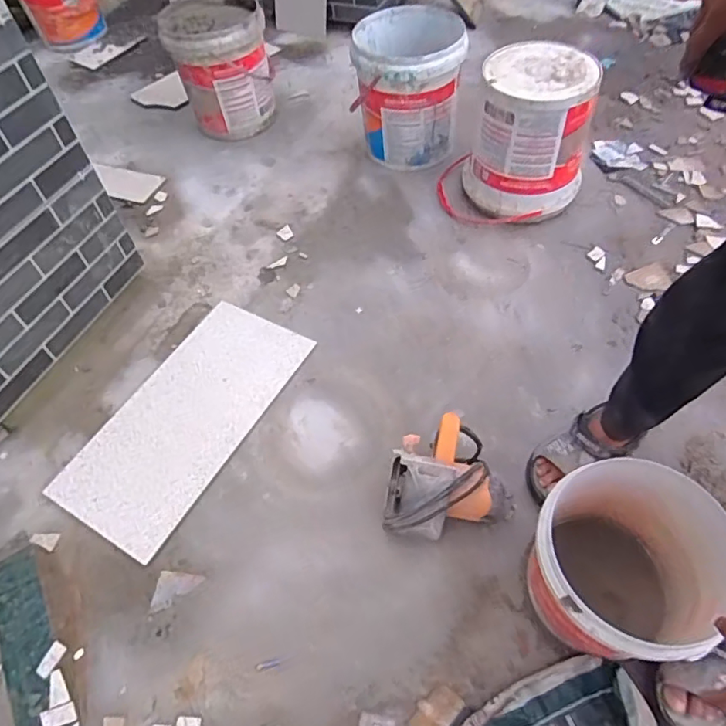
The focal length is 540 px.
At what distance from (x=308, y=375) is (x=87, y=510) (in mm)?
541

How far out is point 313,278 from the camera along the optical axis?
1.443 metres

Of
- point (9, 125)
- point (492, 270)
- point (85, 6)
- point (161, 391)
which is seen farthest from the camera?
point (85, 6)

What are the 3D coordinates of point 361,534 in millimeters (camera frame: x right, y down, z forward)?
(-4, 331, 1038)

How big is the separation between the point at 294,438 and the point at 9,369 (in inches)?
24.82

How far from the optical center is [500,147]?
1.349m

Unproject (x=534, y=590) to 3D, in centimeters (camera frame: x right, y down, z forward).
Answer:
(28.7, 37.9, 89.5)

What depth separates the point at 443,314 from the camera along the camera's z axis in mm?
1330

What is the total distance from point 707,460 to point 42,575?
4.332 feet

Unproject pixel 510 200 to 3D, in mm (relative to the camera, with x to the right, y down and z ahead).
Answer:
(389, -430, 1420)

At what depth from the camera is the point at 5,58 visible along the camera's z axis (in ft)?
3.141

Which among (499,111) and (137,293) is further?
(137,293)

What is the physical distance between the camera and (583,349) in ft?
4.021

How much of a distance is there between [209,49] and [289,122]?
1.180 ft

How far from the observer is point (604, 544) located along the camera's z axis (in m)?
0.959

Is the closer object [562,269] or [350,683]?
[350,683]

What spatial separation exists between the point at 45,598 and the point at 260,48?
1531mm

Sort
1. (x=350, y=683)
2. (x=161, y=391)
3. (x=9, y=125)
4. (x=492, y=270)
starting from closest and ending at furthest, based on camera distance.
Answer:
1. (x=350, y=683)
2. (x=9, y=125)
3. (x=161, y=391)
4. (x=492, y=270)

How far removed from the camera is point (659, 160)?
1.564 meters

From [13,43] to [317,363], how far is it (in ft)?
2.750

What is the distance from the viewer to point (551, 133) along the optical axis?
127.5cm

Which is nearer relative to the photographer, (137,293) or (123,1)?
(137,293)

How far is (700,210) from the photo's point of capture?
143.9cm
